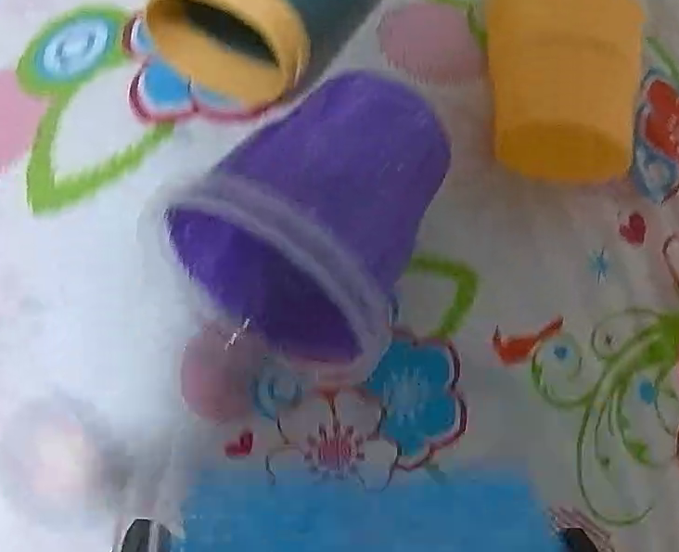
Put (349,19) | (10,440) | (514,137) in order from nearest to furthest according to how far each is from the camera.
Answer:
(10,440) → (514,137) → (349,19)

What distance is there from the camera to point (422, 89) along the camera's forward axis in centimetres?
23.5

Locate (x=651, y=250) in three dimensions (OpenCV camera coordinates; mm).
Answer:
(134, -15, 221)

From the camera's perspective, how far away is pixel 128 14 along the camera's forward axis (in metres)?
0.24

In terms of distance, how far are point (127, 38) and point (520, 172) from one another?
18.2 cm

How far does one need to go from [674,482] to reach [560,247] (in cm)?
10.6

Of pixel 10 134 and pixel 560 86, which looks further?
pixel 10 134

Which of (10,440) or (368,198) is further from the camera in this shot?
(10,440)

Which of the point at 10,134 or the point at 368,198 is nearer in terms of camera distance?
the point at 368,198

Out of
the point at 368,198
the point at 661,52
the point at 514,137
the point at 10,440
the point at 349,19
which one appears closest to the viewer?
the point at 368,198

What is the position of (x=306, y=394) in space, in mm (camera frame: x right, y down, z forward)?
(-11, 39, 185)

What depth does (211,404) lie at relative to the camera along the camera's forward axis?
18.1 centimetres

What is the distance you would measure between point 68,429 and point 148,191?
9.1 centimetres

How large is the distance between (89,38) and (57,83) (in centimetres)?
2.8

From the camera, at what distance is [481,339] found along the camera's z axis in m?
0.20

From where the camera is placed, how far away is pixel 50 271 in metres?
0.19

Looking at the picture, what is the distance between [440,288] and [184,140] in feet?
0.37

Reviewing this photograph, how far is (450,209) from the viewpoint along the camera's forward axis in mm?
216

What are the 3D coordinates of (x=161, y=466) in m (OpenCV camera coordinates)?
(-0.059, 0.060, 0.172)

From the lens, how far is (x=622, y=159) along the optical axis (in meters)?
0.19

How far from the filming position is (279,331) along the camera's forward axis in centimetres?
17.2

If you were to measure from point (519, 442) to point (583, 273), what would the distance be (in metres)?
0.07

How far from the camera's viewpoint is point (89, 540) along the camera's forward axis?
0.525ft
